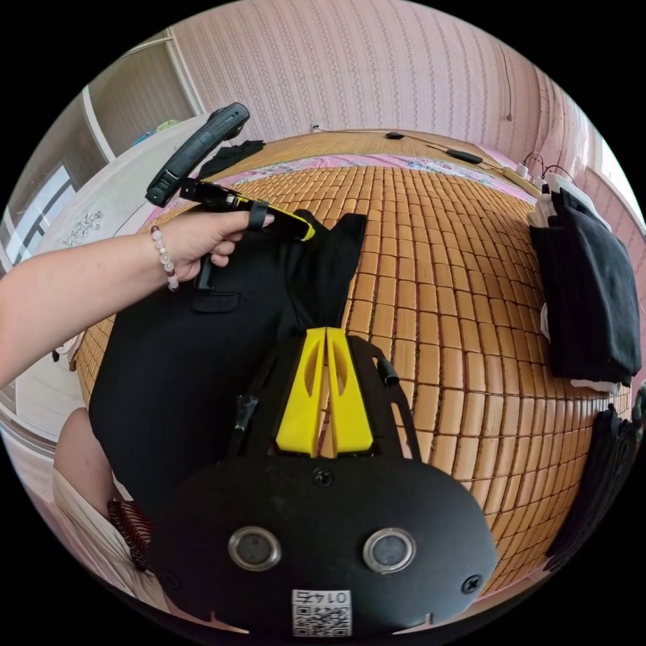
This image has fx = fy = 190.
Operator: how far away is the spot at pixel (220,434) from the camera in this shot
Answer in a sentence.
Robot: From the lens, the spot at pixel (220,434) is about 14.0 centimetres away.
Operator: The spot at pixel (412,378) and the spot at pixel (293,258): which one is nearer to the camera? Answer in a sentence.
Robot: Between the spot at pixel (412,378) and the spot at pixel (293,258), the one that comes first in depth is the spot at pixel (412,378).
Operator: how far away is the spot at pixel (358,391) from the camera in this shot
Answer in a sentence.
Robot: From the lens, the spot at pixel (358,391) is about 7.6 centimetres away.
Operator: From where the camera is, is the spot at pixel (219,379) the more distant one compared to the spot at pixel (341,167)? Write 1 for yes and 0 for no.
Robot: 0
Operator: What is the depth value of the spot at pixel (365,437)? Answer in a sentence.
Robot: The distance between the lens and the spot at pixel (365,437) is 5.9 centimetres.
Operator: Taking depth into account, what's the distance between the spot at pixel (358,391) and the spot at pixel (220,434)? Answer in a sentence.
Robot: From the spot at pixel (358,391) to the spot at pixel (220,434) it is 14.3 centimetres.
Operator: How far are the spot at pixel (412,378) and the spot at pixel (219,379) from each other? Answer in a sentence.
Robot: Going straight from the spot at pixel (412,378) to the spot at pixel (219,379) covers 17.5 centimetres.
